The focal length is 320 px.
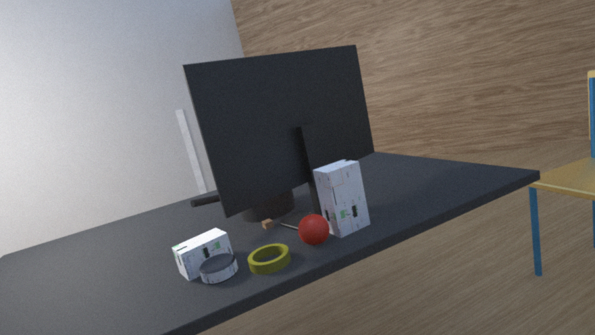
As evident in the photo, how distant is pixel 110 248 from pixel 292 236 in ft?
2.246

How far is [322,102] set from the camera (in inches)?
38.11

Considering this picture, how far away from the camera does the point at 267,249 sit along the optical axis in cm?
79.4

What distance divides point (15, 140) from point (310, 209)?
2.365 metres

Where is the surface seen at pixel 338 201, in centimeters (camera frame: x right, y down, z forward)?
(9.9, 8.3, 78.8)

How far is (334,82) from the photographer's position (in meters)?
0.998

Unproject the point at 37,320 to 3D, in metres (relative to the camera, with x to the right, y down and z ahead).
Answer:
(-0.599, 0.352, 0.741)

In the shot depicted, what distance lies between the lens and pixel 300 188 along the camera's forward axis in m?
1.314

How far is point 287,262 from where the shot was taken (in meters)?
0.734

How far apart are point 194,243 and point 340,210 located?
1.213 ft

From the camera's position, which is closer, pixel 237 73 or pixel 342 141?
pixel 237 73

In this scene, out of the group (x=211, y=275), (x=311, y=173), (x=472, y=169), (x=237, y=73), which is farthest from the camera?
(x=472, y=169)

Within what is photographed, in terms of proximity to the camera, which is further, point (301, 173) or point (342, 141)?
point (342, 141)

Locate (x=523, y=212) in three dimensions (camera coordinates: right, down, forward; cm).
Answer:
(144.7, 28.7, 205.7)

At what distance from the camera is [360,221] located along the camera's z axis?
0.827 m

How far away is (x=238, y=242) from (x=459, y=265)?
50.91 inches

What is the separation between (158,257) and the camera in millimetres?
944

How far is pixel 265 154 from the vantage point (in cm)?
84.5

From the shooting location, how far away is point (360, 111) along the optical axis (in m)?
1.076

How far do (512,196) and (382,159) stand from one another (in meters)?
1.431

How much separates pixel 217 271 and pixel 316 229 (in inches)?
9.57

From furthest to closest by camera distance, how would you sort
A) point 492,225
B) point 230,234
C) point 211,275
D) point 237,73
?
point 492,225
point 230,234
point 237,73
point 211,275
